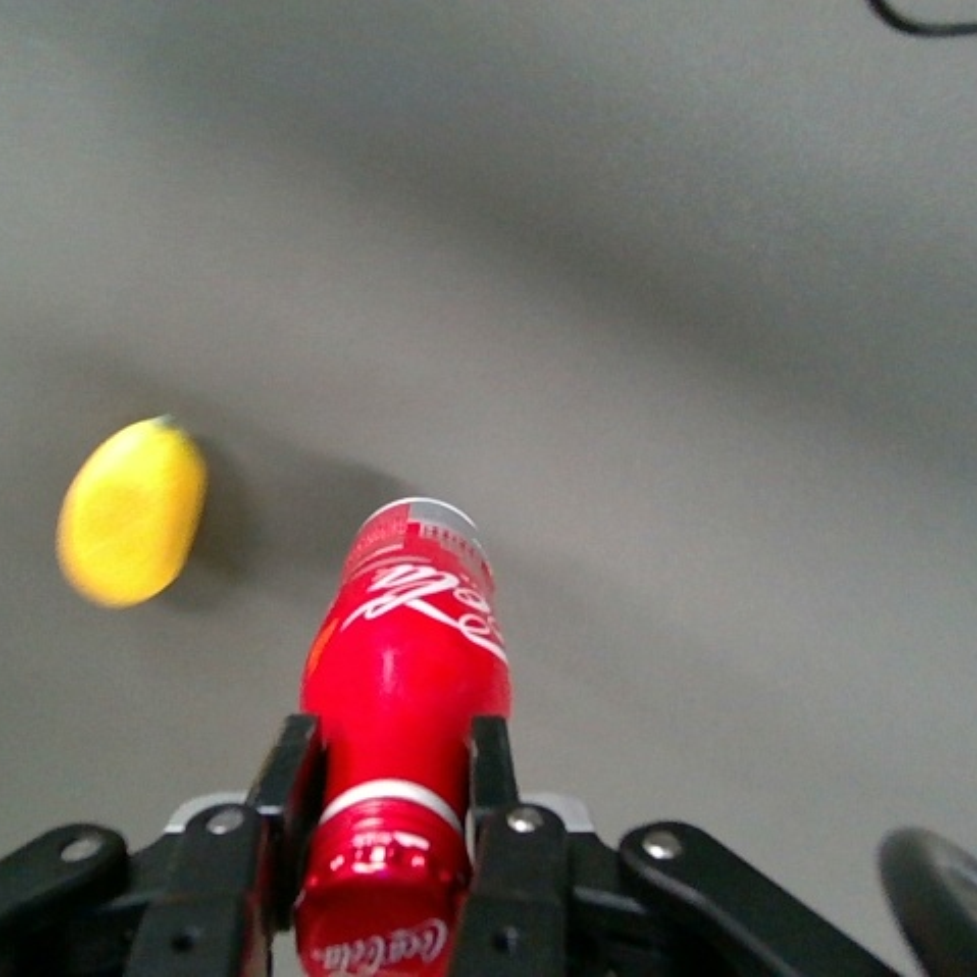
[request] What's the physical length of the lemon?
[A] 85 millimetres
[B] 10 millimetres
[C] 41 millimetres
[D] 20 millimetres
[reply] [A]
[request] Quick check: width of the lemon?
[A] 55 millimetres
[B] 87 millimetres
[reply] [A]
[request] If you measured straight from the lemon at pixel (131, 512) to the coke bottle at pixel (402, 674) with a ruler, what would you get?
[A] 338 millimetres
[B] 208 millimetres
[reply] [B]
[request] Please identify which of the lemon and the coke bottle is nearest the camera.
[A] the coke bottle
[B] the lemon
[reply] [A]
